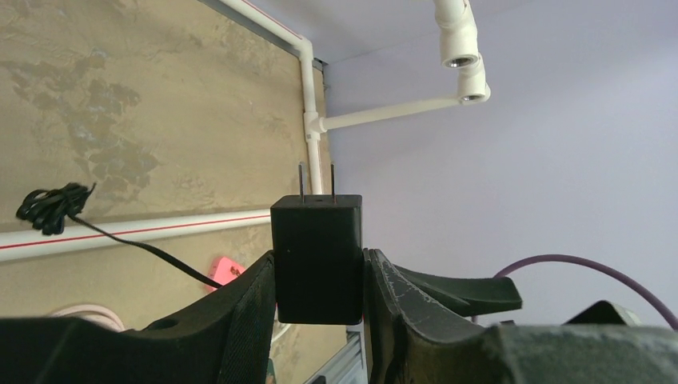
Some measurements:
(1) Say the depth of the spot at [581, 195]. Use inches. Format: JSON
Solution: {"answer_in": 27}
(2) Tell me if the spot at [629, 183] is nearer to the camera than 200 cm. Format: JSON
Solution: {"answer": true}
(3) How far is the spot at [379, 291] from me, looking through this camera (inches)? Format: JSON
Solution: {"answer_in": 4}
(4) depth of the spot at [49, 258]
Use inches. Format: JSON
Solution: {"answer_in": 13}
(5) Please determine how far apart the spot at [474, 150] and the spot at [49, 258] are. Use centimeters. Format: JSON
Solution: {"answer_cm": 76}
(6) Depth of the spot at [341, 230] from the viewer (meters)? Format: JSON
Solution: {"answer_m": 0.12}
